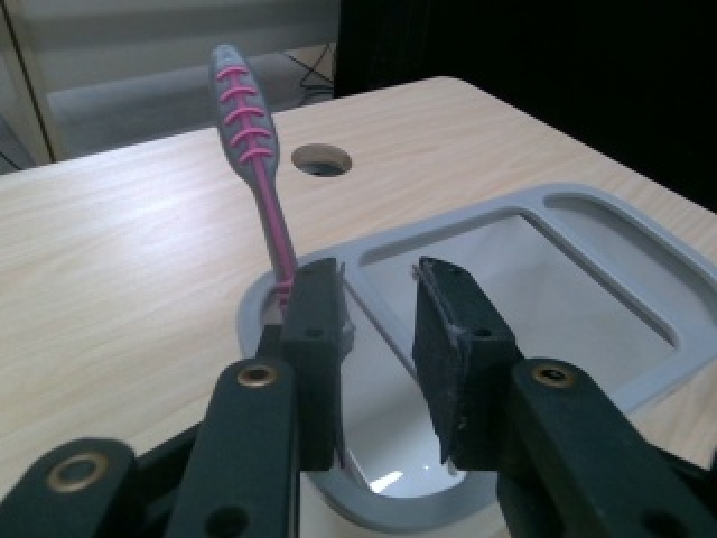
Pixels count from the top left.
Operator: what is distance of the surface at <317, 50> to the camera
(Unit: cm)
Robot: 204.9
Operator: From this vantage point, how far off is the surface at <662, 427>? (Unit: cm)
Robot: 25.6
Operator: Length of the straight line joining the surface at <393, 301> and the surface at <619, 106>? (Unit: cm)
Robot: 93.0
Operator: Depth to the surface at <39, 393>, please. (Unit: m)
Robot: 0.211
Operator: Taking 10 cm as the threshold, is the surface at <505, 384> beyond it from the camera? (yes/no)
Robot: No.
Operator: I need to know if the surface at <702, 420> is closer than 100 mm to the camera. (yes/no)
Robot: No.
